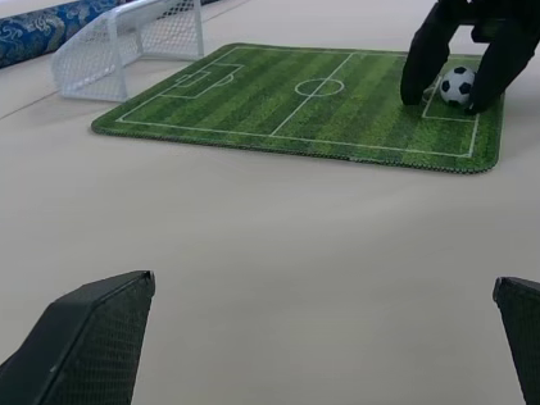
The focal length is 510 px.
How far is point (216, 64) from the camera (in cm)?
38.8
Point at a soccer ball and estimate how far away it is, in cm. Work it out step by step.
Pixel: (457, 85)
Opposite edges: (450, 104), (460, 67)
Size in the image = √((460 − 450)² + (104 − 67)²) = 38 px
Actual size ≈ 2.2 cm
Distance = focal length × actual size / size in the image = 510 × 2.2 / 38 = 29.5 cm
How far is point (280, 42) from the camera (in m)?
0.438
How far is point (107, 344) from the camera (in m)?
0.077
